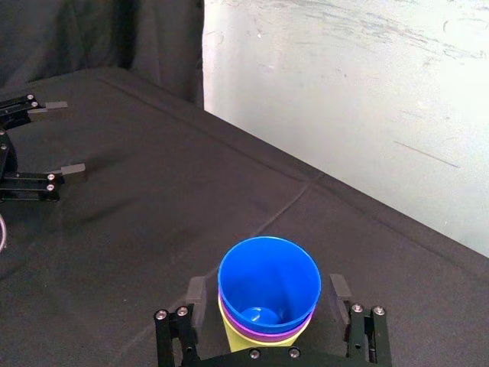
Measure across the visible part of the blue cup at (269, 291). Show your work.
Physical size ≈ 6.3 cm
Edges: (269, 236), (269, 333)
Size in the image = 333 - 236 = 97 px
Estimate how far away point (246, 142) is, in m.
0.493
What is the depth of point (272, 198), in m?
0.396
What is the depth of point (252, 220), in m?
0.364
